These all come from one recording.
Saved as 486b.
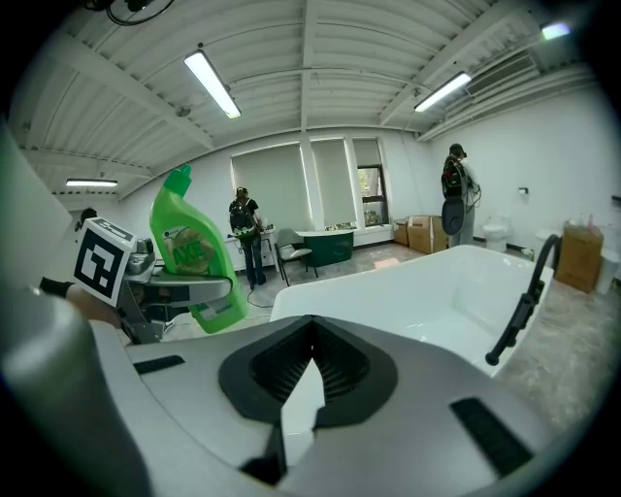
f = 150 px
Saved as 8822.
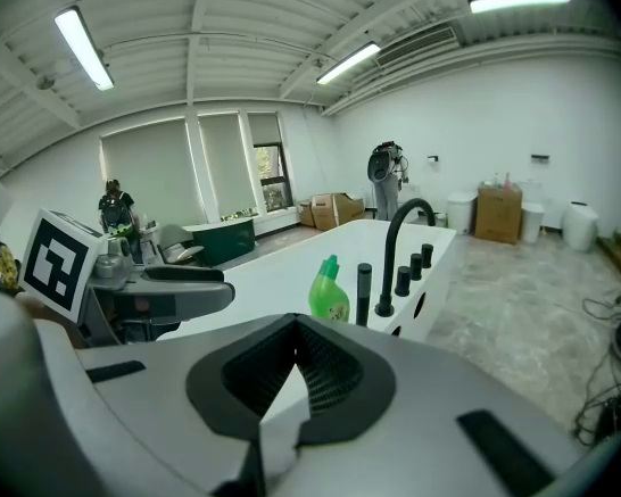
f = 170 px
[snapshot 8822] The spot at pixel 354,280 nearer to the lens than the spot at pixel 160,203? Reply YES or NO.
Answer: YES
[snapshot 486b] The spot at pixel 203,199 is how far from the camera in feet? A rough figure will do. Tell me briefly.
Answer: That's 9 feet.
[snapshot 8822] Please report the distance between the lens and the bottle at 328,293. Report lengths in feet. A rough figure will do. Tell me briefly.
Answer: 1 foot from the camera.
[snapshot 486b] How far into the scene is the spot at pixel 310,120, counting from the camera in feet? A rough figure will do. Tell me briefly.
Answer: Roughly 8 feet.
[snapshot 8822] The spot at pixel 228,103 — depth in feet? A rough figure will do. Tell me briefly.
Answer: The spot at pixel 228,103 sits about 7 feet away.
